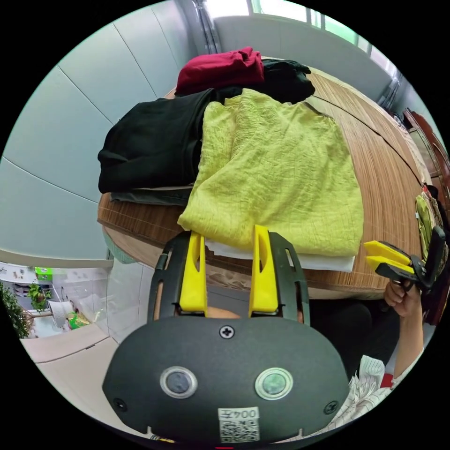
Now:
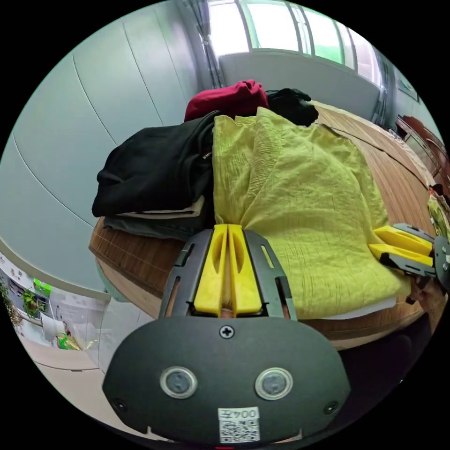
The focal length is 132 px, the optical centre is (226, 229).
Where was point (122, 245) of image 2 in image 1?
[131, 213]
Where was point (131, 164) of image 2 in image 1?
[132, 143]
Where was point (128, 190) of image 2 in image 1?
[135, 167]
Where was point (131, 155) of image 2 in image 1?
[131, 135]
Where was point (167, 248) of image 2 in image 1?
[172, 211]
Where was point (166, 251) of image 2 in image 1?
[172, 214]
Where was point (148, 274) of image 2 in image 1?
[158, 234]
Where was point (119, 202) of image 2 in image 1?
[128, 178]
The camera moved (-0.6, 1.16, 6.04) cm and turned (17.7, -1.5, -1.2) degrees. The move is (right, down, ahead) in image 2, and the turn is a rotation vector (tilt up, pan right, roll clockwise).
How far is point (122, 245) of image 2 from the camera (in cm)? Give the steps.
In image 1: (131, 213)
Lens distortion: too large to triangulate
Depth ≈ 26.6 cm
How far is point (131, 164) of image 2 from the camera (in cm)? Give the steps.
In image 1: (132, 143)
Lens distortion: too large to triangulate
Depth ≈ 21.3 cm
